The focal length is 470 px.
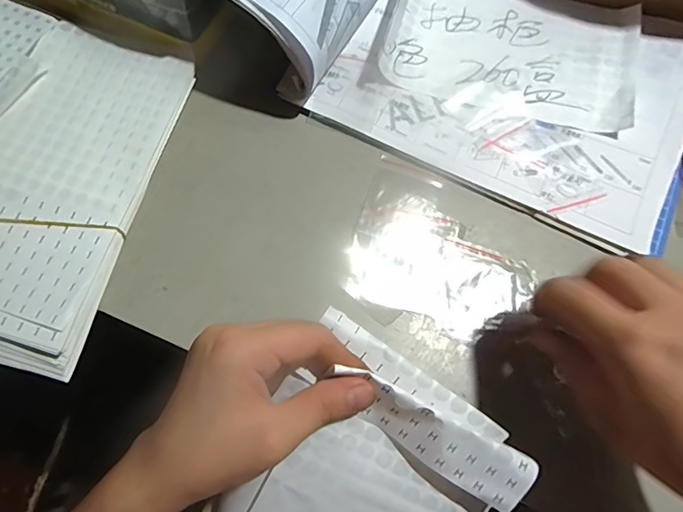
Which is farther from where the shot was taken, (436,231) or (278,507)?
(436,231)

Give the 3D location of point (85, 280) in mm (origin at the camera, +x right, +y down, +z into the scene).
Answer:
(-167, 16, 284)

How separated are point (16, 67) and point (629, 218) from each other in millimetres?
470

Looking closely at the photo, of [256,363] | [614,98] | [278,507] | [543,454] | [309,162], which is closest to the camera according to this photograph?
[256,363]

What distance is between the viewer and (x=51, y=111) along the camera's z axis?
326mm

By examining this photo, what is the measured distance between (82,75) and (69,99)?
0.082 feet

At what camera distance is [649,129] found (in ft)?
1.27

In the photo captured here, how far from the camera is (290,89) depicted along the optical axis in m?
0.36

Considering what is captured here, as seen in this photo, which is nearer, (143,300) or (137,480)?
(137,480)

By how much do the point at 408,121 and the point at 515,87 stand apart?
0.09 m

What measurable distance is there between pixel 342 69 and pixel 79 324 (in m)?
0.28

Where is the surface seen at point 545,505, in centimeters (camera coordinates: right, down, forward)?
(12.2, 15.2, 30.3)

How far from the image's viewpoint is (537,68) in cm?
40.6

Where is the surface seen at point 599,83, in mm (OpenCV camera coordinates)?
(200, -136, 399)

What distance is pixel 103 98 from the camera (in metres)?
0.34

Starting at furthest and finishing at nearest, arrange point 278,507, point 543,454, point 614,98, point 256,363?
point 614,98
point 543,454
point 278,507
point 256,363

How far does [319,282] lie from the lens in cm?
32.0

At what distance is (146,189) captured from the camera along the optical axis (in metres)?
0.33

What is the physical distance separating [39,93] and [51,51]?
0.04 metres

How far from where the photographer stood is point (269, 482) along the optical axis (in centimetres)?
27.3

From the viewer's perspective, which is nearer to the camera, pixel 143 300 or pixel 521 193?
pixel 143 300

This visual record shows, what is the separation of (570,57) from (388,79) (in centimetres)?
15.3

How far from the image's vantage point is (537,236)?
351 millimetres
